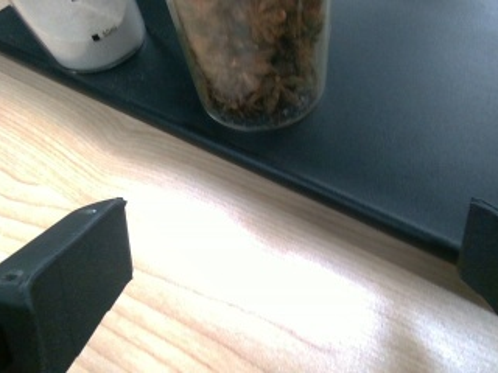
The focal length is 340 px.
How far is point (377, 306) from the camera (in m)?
0.12
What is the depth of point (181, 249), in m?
0.14
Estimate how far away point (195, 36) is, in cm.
13.0
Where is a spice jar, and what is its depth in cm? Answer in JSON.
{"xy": [251, 53], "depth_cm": 13.0}
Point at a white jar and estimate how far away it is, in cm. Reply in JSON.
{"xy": [80, 27], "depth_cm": 17.1}
